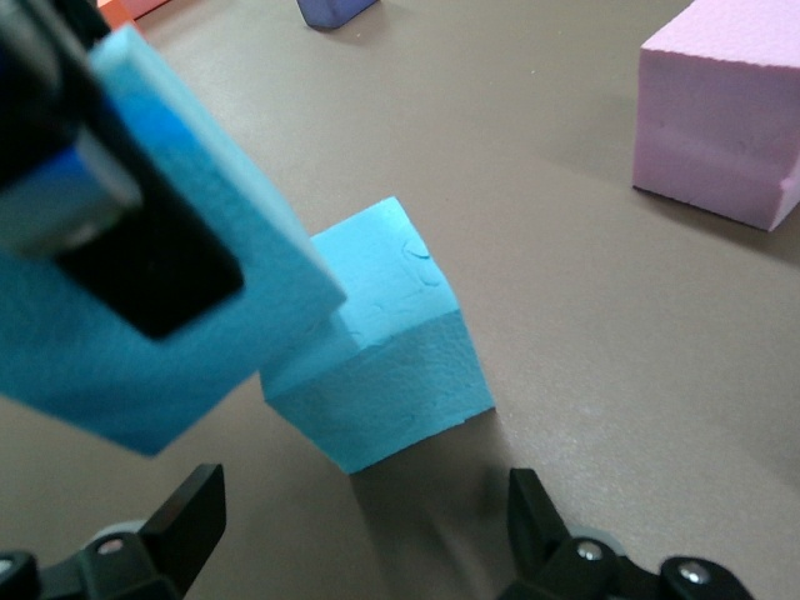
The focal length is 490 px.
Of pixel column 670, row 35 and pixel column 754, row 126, pixel column 670, row 35 is higher.
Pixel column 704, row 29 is 6.5 cm above the tabletop.
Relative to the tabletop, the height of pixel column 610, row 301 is 0.0 cm.
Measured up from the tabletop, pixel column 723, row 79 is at 5.7 cm.
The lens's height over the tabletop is 16.3 cm.
